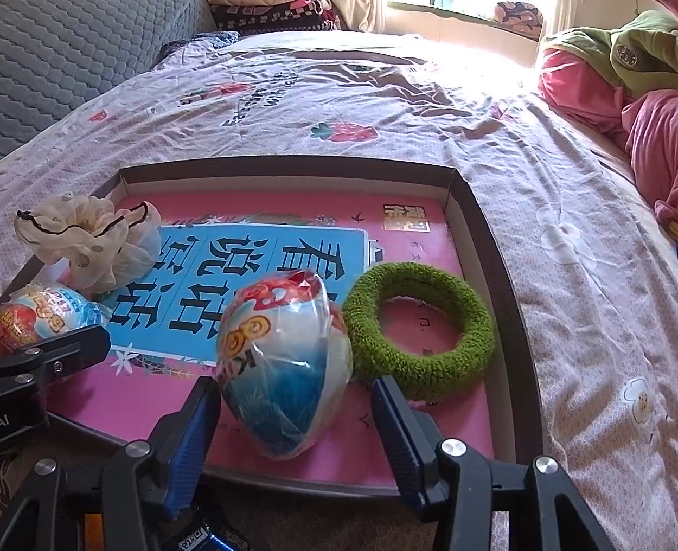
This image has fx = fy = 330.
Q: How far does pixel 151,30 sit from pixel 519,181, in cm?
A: ~131.2 centimetres
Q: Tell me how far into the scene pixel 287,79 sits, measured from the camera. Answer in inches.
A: That's 19.6 inches.
